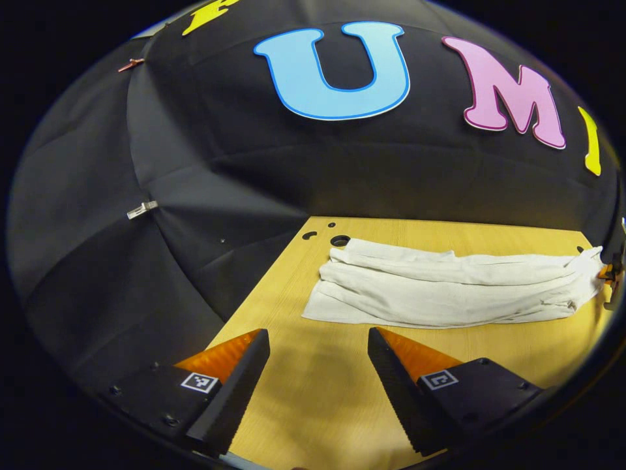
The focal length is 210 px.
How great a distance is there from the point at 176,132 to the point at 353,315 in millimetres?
701

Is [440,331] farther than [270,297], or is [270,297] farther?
[270,297]

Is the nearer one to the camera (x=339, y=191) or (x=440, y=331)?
(x=440, y=331)

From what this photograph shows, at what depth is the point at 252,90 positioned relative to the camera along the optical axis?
36.3 centimetres

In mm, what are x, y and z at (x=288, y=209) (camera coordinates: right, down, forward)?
(-77, -89, 646)

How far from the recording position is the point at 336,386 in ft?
0.702

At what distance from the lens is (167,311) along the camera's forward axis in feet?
1.778

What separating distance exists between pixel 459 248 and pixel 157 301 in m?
0.904

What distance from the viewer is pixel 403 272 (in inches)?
15.73

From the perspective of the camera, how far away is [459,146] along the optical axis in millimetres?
342

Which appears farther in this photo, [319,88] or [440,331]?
[319,88]

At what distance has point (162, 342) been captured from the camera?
0.510 m

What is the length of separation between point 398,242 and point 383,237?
1.83 inches

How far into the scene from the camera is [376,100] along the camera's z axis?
325 mm

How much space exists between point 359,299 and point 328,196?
1.132ft

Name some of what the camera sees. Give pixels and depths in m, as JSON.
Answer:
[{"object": "bare wooden worktop", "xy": [317, 391], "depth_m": 0.210}]

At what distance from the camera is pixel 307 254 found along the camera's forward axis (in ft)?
1.713

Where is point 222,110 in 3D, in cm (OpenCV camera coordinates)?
(-23.5, -36.6, 41.3)
